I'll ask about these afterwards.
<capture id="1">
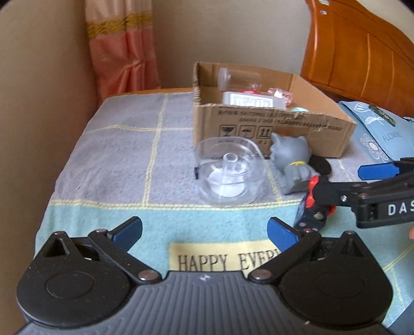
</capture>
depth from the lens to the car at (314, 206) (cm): 15.6
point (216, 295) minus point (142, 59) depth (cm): -52.7
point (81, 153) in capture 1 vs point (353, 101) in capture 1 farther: point (353, 101) in capture 1
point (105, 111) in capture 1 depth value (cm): 33.6
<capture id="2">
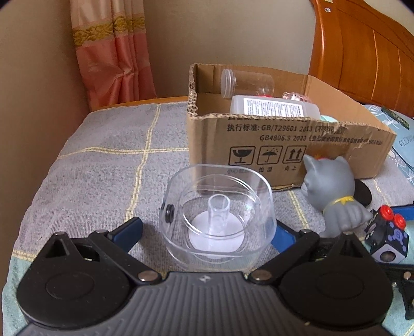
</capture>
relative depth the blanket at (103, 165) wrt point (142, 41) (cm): -32.3
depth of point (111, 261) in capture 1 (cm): 7.0
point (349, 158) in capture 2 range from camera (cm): 16.0
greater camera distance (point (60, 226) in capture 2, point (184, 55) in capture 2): point (184, 55) in capture 2
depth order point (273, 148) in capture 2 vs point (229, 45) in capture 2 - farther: point (229, 45) in capture 2
